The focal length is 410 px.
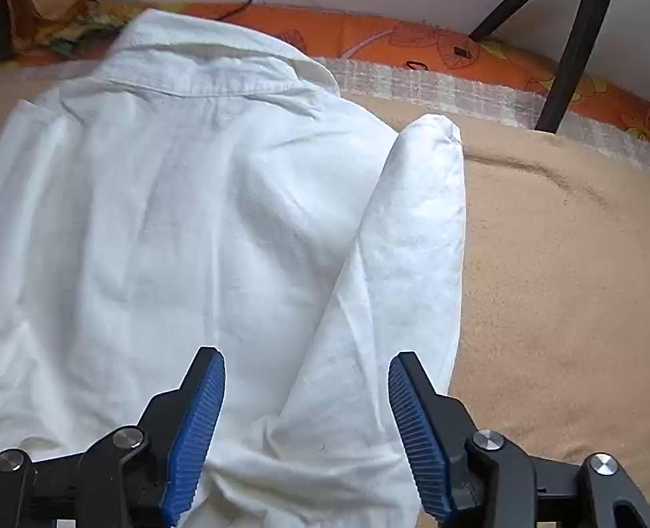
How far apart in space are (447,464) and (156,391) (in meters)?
0.138

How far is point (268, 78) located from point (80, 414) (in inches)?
8.17

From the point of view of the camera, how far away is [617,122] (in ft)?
0.964

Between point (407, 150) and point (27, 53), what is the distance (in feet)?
1.110

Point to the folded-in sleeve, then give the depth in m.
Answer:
(407,248), 0.160 m

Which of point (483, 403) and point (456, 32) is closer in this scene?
point (483, 403)

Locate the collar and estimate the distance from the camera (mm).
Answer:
[199, 67], 222 mm

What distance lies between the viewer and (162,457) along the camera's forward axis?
69 mm

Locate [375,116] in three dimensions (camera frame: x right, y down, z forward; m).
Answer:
(0.030, -0.085, 0.227)

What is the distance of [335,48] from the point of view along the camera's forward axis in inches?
10.94

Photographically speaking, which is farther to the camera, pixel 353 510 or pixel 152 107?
pixel 152 107

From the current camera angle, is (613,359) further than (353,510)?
Yes

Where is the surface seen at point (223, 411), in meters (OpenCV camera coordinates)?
(-0.044, 0.065, 0.170)

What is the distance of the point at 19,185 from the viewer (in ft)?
0.631

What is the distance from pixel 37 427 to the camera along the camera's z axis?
144 mm

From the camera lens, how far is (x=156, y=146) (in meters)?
0.207

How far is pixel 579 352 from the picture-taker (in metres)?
0.200

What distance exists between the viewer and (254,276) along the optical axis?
0.631 ft

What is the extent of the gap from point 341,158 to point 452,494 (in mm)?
178
